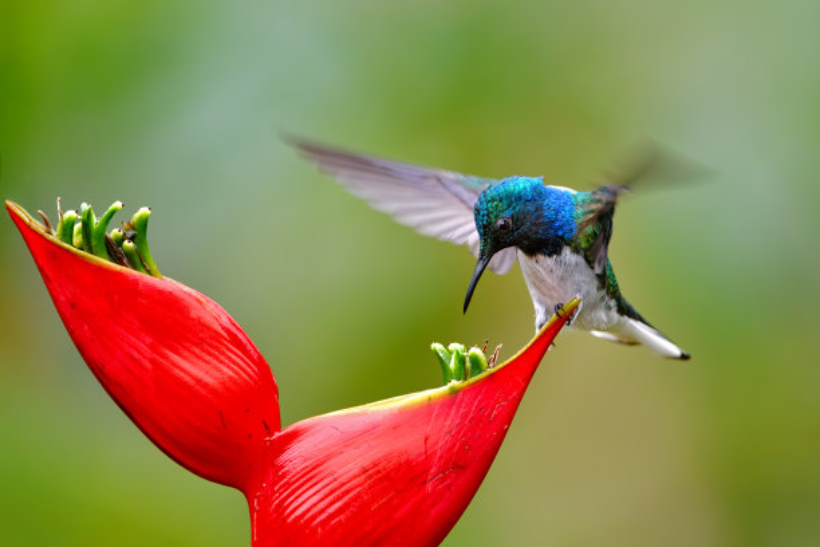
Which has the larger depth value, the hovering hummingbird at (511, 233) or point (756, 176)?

point (756, 176)

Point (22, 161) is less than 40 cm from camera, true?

no

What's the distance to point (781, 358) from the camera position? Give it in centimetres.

50.9 cm

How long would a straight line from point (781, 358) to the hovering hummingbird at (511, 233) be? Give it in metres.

0.143 m

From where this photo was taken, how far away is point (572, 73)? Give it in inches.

21.6 in

